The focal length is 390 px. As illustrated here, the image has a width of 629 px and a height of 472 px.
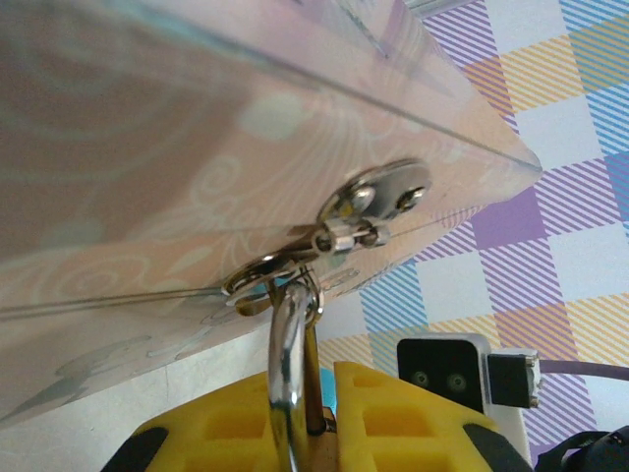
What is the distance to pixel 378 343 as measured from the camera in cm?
56.4

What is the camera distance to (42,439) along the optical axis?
0.546ft

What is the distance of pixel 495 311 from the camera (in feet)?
1.720

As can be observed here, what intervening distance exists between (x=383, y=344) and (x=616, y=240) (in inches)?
13.06

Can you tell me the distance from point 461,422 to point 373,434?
0.015 metres

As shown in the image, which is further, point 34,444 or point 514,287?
point 514,287

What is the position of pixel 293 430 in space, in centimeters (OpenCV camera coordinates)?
(-0.2, 3.1, 6.2)

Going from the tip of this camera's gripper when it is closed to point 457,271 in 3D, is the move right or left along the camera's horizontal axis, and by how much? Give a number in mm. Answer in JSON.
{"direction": "right", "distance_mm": 208}

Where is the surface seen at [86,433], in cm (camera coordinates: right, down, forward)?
(-10.8, 9.6, 18.7)

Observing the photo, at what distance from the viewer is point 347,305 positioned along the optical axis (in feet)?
1.901

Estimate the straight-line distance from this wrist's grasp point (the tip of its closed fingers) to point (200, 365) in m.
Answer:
0.220

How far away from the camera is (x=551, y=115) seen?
1.703 feet

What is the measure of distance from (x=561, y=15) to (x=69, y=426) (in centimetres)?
69.4

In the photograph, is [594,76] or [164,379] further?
[594,76]

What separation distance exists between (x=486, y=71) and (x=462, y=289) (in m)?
0.312

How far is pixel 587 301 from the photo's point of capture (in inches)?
19.47

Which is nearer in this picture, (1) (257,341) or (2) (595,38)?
(1) (257,341)

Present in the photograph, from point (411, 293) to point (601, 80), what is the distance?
0.379 meters

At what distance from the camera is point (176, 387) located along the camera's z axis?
0.256 m

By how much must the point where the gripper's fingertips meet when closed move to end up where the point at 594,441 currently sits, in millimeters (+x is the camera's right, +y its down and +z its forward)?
(157, 78, 119)

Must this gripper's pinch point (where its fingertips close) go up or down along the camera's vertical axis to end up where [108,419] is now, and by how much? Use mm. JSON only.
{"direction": "down", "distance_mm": 60}

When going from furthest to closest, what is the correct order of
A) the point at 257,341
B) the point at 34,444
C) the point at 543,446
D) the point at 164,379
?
the point at 543,446 → the point at 257,341 → the point at 164,379 → the point at 34,444

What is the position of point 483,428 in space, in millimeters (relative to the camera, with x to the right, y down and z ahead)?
(28, 31, 62)

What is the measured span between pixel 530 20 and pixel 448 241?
0.329 m

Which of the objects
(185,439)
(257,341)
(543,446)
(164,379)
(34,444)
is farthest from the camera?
(543,446)

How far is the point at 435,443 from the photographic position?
59 millimetres

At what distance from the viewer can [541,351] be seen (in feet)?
1.659
